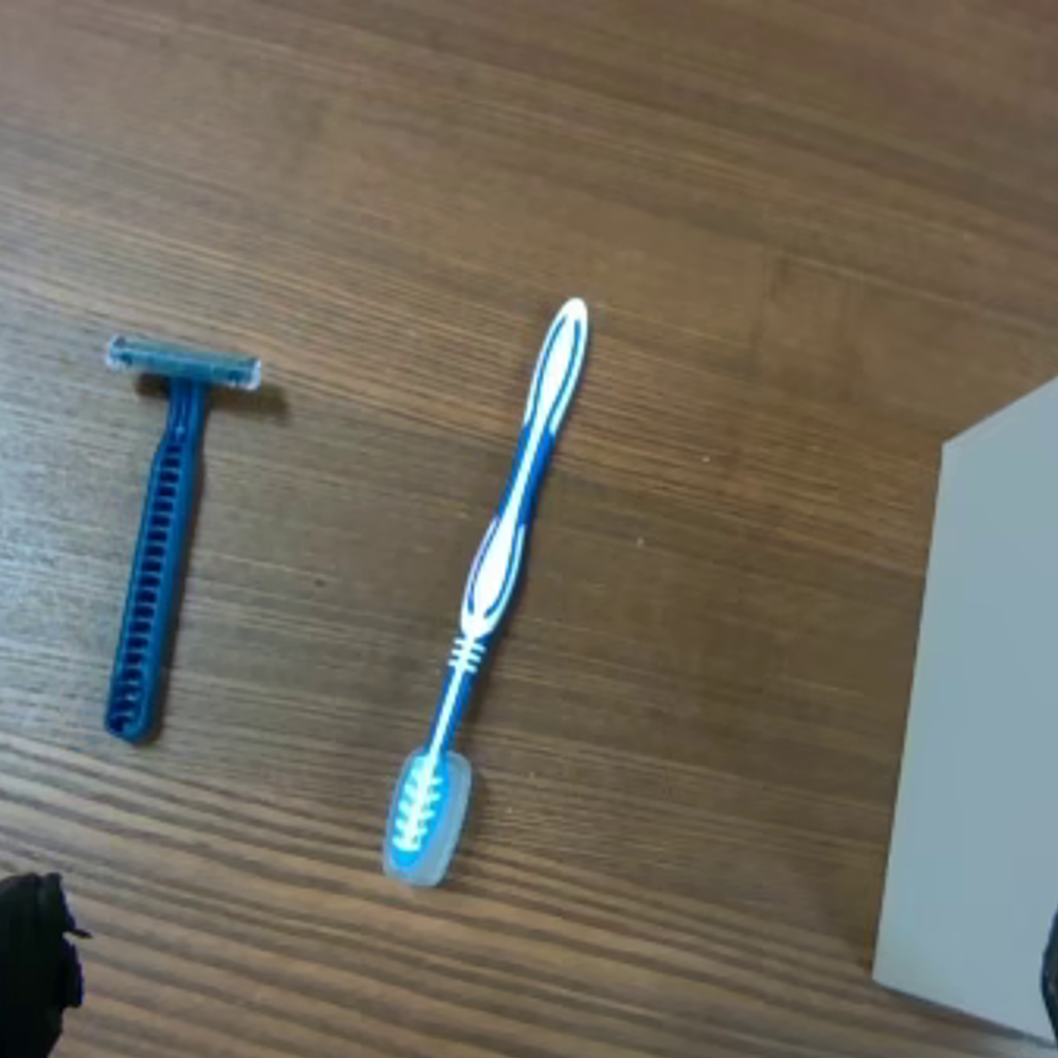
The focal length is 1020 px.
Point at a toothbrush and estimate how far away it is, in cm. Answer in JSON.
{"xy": [431, 786], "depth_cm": 27.5}
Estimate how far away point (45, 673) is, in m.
0.28
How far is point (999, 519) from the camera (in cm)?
31.1
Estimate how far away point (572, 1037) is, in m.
0.29
